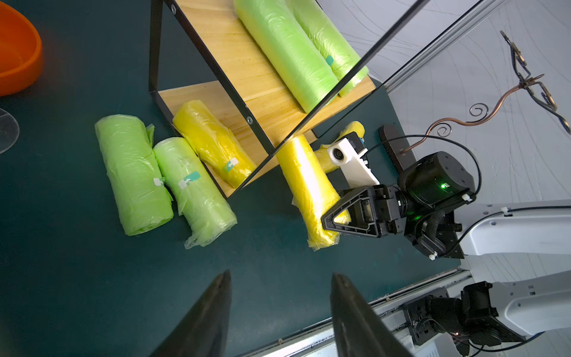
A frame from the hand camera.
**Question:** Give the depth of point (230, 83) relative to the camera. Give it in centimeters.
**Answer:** Approximately 18.6 cm.

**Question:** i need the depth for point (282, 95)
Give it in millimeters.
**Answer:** Close to 218 mm.

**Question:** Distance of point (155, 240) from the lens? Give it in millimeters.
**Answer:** Maybe 256 mm.

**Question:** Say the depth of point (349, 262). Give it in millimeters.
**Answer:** Looks like 405 mm.

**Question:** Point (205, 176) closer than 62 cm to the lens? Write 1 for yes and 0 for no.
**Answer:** 1

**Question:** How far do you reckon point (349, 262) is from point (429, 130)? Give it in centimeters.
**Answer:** Around 47.6 cm, point to point.

